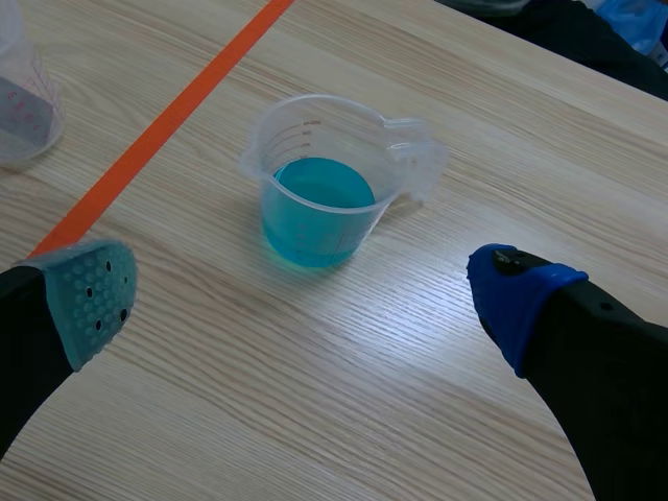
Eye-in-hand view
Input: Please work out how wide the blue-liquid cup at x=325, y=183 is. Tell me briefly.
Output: roughly 10.6 cm
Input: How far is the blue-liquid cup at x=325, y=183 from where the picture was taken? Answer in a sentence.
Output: I'd estimate 29.0 cm.
